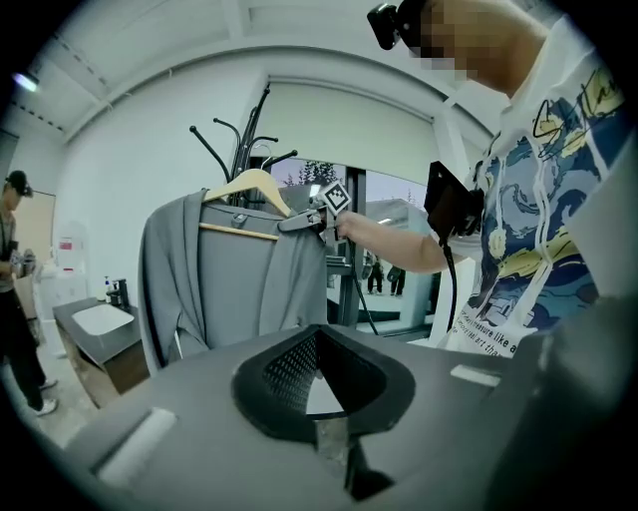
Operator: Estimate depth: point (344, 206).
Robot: Point (344, 206) appears at a camera distance of 37.8 cm.
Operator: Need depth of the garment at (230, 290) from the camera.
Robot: The distance between the lens and the garment at (230, 290) is 37.8 cm.
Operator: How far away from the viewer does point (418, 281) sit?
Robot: The photo places point (418, 281) at a depth of 125.0 cm.
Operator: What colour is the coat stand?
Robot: Black.
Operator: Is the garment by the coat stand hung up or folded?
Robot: It is hung up on a hanger.
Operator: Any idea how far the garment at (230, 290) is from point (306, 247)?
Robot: The straight-line distance between the garment at (230, 290) and point (306, 247) is 24.6 cm.
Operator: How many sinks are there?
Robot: There is one sink.
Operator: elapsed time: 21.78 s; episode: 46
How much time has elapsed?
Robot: 21.78 s have elapsed.
